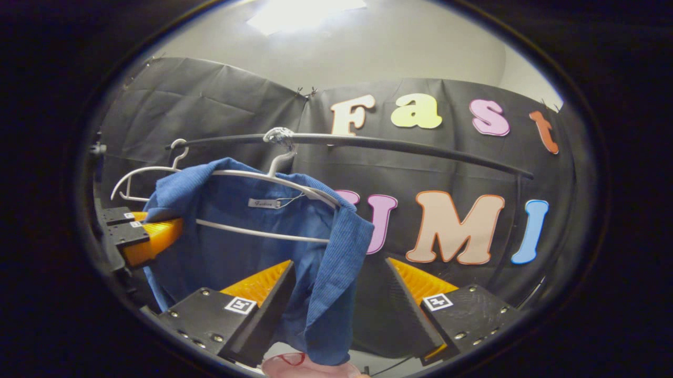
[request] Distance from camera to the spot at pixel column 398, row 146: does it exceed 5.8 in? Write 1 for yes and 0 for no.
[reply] 1
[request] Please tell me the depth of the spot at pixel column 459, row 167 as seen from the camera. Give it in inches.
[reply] 19.8
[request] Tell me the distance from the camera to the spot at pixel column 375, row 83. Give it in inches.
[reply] 30.6
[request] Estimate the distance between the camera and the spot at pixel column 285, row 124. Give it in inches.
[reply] 36.7
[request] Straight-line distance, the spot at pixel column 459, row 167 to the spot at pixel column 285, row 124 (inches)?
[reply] 38.1
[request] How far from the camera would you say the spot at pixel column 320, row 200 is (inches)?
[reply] 11.3
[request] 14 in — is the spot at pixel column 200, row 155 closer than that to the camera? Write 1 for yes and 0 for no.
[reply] 0
